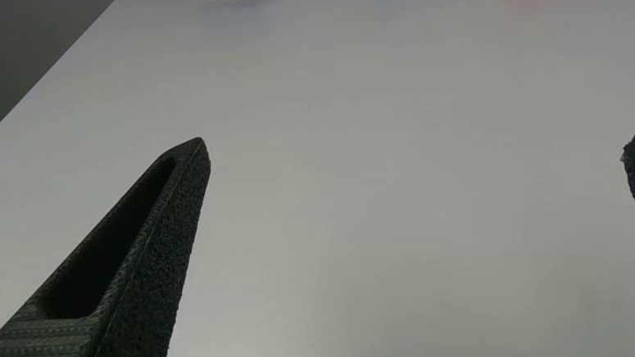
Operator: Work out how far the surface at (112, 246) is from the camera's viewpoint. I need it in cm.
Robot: 9
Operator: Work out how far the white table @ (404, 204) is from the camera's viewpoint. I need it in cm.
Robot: 30
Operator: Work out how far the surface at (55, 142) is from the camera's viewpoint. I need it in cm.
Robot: 38
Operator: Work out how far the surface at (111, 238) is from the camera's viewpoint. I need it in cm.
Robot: 9
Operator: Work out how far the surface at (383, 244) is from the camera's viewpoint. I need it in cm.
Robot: 28
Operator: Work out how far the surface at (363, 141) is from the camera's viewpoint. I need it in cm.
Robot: 34
